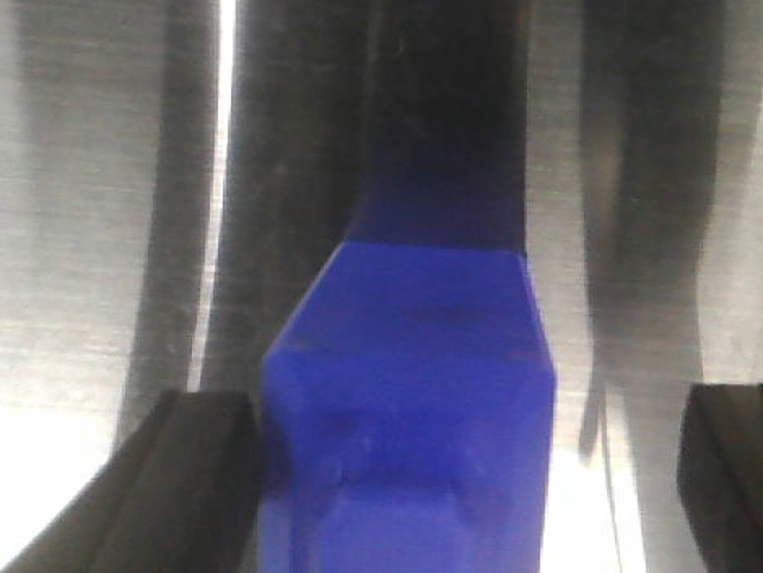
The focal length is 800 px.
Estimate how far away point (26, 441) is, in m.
0.197
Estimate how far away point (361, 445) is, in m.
0.111
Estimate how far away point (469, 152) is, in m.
0.185
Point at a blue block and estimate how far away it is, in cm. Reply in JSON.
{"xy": [410, 371], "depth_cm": 11.6}
